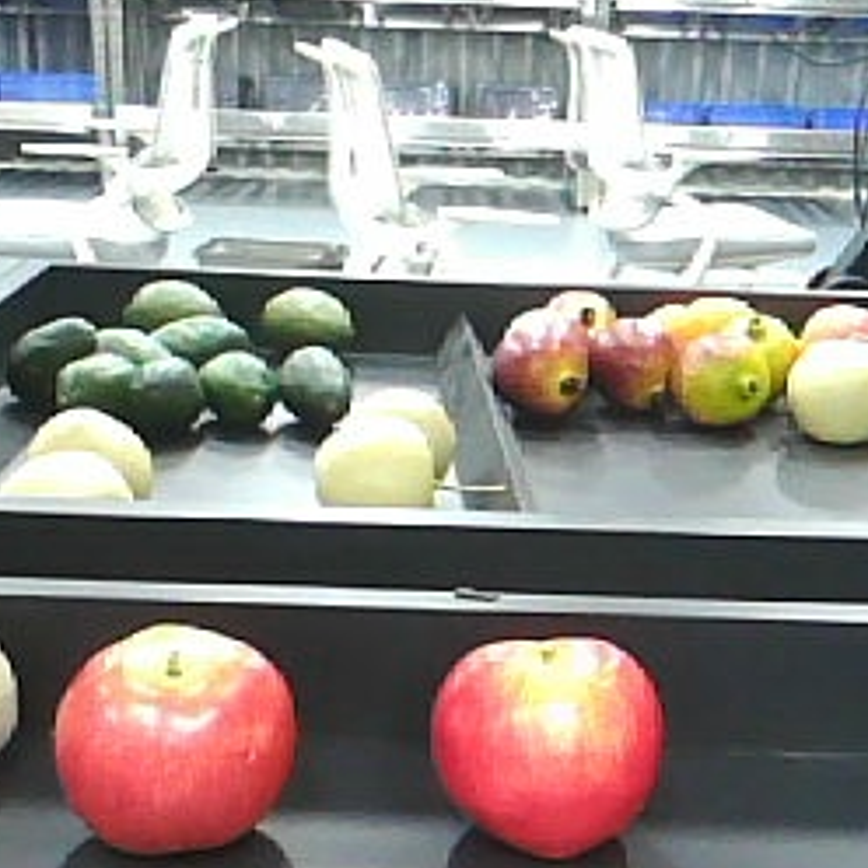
Seen from the camera, the deep-red apple at (173, 729) lies at a depth of 68.4 centimetres.
The deep-red apple at (173, 729) is roughly 9.7 centimetres across.
